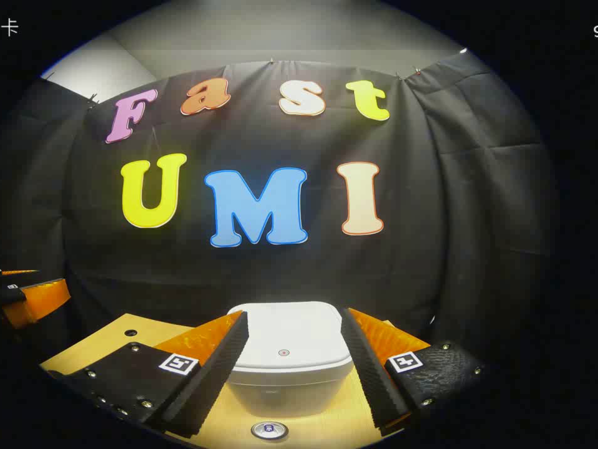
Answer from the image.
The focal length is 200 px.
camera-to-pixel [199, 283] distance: 23.9 in
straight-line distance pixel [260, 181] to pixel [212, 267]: 14.5 in
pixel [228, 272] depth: 24.9 in
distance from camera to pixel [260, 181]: 25.4 in
